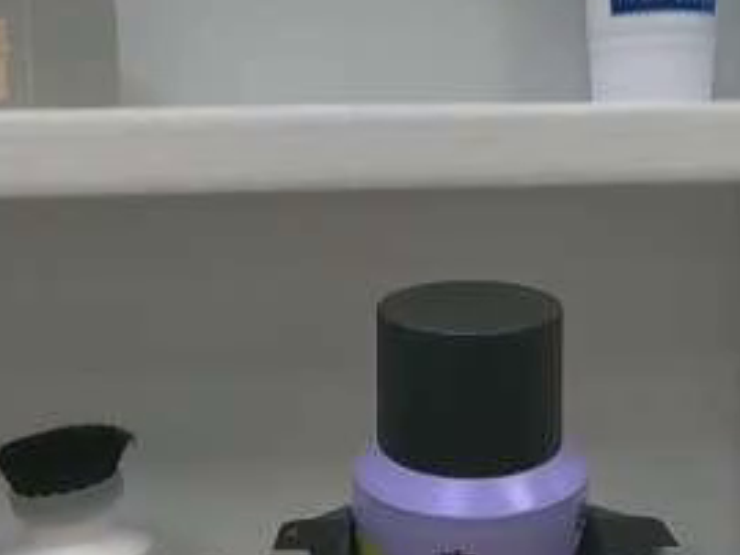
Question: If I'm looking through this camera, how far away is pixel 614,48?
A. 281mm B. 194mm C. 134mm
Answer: A.

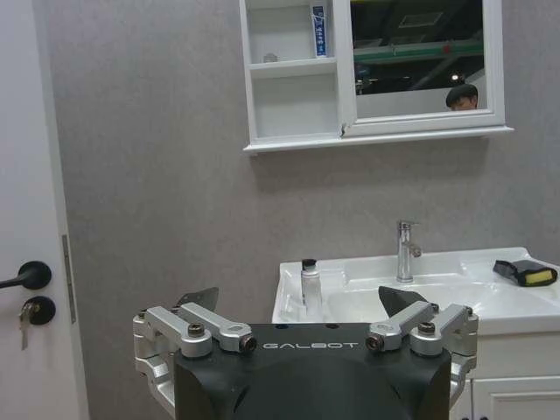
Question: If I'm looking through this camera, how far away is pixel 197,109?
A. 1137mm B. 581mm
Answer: A.

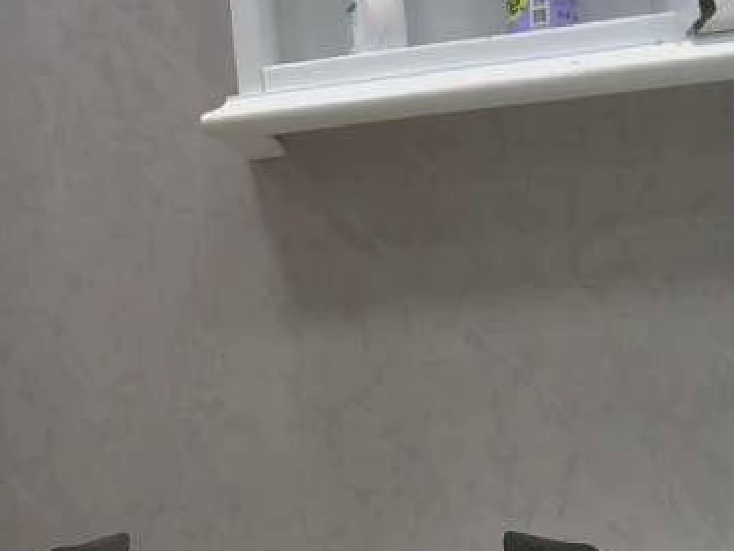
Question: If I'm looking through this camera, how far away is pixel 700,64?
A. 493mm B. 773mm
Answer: A.

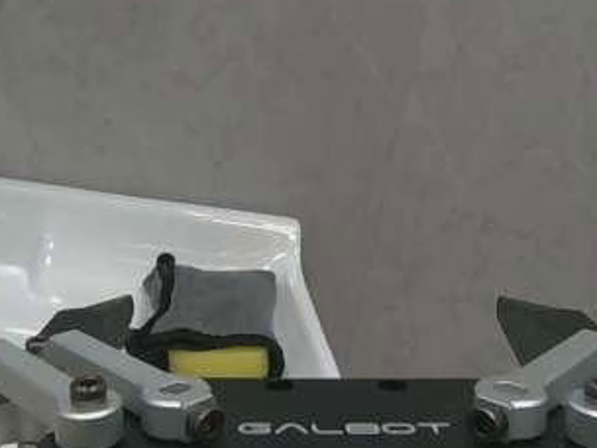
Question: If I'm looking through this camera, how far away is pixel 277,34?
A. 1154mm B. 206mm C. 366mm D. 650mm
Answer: D.

